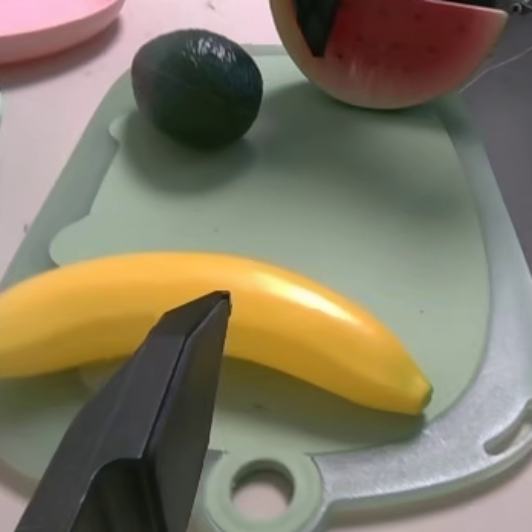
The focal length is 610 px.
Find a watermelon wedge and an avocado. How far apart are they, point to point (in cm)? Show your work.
Watermelon wedge: pixel (402, 51), depth ≈ 30.9 cm
Avocado: pixel (194, 78), depth ≈ 27.0 cm
Gap across the image ≈ 10.1 cm
Depth gap = 30.9 − 27.0 = 3.9 cm
Distance = √(gap across the image² + depth gap²) = √(10.1² + 3.9²) = 10.8 cm
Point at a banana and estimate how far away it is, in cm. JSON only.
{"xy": [83, 312], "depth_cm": 18.2}
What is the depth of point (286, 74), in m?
0.37
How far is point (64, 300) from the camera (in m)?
0.18
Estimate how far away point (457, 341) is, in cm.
21.9
